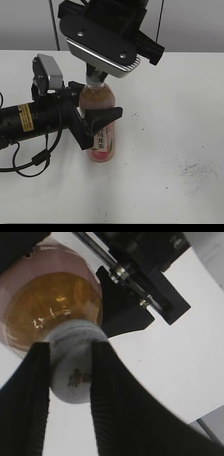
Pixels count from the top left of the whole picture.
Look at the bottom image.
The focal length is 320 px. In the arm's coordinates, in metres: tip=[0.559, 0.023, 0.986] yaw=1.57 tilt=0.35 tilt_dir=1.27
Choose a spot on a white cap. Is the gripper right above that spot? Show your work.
White cap: pixel (72, 373)
Going straight down, the gripper lands at: (71, 369)
Gap right in the picture ≈ -0.003 m
Gap up in the picture ≈ 0.006 m
Picture right, in the arm's axes = (cos(yaw), sin(yaw)) = (cos(1.57), sin(1.57)) = (0.001, 1.000)
Picture up, in the arm's axes = (-sin(yaw), cos(yaw)) = (-1.000, 0.001)
Move = gap right × picture right + gap up × picture up = -0.003 × (0.001, 1.000) + 0.006 × (-1.000, 0.001) = (-0.006, -0.003) m
Goal = tip + move = (0.559, 0.023) + (-0.006, -0.003) = (0.553, 0.020) m
Distance to move = √((-0.006)² + (-0.003)²) = 0.007 m
Lined up (within 0.02 m)? 0.007 < 0.02, so yes
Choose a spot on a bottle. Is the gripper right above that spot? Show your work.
Bottle: pixel (41, 297)
Going straight down, the gripper lands at: (71, 369)
Gap right in the picture ≈ -0.004 m
Gap up in the picture ≈ 0.019 m
Picture right, in the arm's axes = (cos(yaw), sin(yaw)) = (cos(1.57), sin(1.57)) = (0.001, 1.000)
Picture up, in the arm's axes = (-sin(yaw), cos(yaw)) = (-1.000, 0.001)
Move = gap right × picture right + gap up × picture up = -0.004 × (0.001, 1.000) + 0.019 × (-1.000, 0.001) = (-0.019, -0.004) m
Goal = tip + move = (0.559, 0.023) + (-0.019, -0.004) = (0.540, 0.019) m
Distance to move = √((-0.019)² + (-0.004)²) = 0.019 m
Lined up (within 0.02 m)? 0.019 < 0.02, so yes
